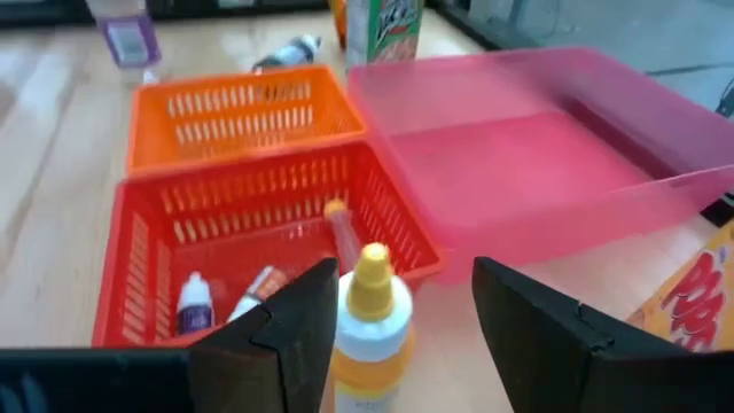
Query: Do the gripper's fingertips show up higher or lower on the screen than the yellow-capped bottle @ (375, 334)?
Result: In the 2D image, the gripper's fingertips appear higher than the yellow-capped bottle @ (375, 334).
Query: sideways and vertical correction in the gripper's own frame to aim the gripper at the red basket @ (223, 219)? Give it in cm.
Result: It's 10.9cm left and 3.8cm down in the gripper's frame.
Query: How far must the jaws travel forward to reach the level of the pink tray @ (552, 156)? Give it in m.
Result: 0.241m or so.
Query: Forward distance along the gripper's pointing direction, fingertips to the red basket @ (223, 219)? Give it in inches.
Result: Still 5.2in.
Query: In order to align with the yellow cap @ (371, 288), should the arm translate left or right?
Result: Left.
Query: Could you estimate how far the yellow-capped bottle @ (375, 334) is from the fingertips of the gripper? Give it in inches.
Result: About 0.8in straight-line.
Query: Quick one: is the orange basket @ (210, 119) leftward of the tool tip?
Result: yes
